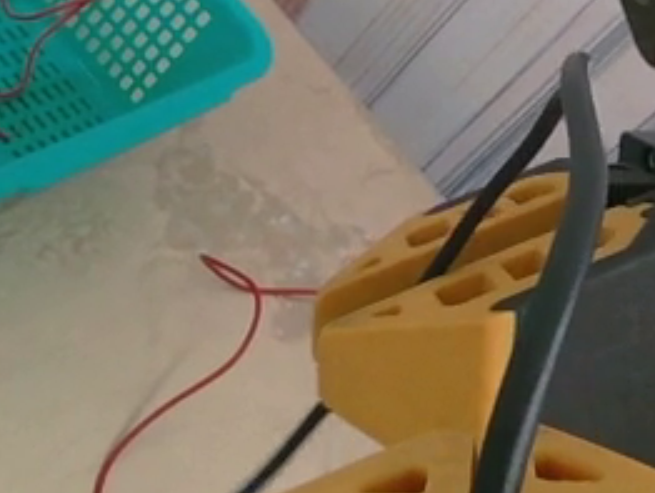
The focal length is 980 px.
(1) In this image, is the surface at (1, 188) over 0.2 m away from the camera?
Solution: Yes.
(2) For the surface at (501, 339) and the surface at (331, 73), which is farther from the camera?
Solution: The surface at (331, 73).
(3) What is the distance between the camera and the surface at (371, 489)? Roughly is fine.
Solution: 0.08 m.
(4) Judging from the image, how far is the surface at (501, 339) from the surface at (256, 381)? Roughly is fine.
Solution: 0.43 m.
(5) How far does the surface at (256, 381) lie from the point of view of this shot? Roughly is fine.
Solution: 0.58 m.
